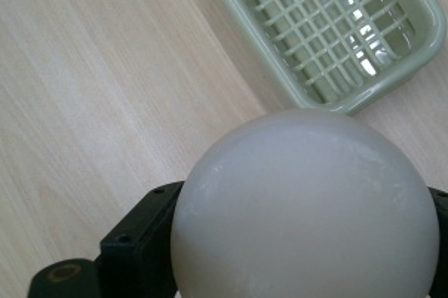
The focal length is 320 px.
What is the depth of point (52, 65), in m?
0.196
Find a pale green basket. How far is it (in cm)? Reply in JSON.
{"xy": [341, 48], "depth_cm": 18.0}
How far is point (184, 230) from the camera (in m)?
0.077
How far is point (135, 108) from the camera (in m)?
0.195
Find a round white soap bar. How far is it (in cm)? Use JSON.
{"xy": [306, 226], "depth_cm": 7.2}
